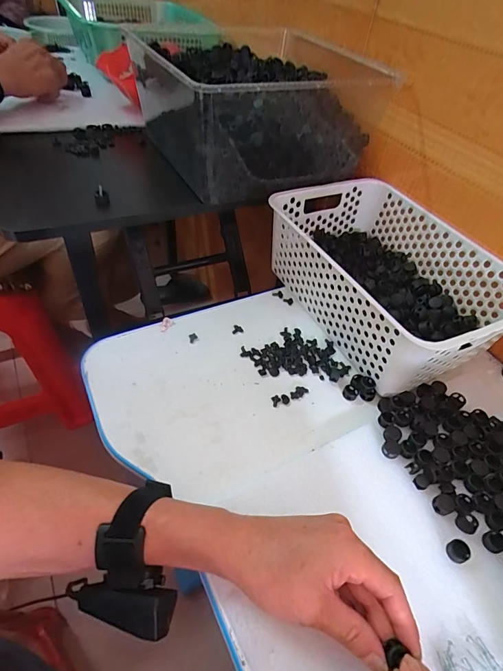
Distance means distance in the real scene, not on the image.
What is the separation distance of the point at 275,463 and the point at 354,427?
0.310ft

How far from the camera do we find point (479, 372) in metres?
0.484

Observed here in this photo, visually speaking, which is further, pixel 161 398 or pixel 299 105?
pixel 299 105

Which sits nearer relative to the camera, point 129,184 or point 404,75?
point 404,75

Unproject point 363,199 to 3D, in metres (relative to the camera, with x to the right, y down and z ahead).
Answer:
(0.175, -0.213, 0.603)

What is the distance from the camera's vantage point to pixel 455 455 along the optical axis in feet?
1.269

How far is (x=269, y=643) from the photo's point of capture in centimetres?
28.0

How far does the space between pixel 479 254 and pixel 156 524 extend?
1.560 ft

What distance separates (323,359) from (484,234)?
0.257 metres

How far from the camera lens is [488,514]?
1.152 ft

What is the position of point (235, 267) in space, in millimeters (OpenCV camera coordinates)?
(-35, -145, 826)

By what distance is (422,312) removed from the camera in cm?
48.1

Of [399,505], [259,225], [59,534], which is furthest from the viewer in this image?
[259,225]

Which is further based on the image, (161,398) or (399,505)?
(161,398)

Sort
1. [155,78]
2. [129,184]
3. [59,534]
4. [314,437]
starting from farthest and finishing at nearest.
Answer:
[155,78] → [129,184] → [314,437] → [59,534]

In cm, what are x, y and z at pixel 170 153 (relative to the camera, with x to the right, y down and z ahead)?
(-12.0, -27.0, 57.2)

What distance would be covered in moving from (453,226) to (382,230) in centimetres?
11.1

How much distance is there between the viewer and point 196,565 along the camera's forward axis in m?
0.275

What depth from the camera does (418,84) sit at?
49.4 cm

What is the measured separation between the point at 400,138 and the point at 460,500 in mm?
474

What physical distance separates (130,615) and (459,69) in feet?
2.078

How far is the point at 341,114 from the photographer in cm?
54.6

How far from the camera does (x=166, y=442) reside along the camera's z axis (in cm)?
38.7
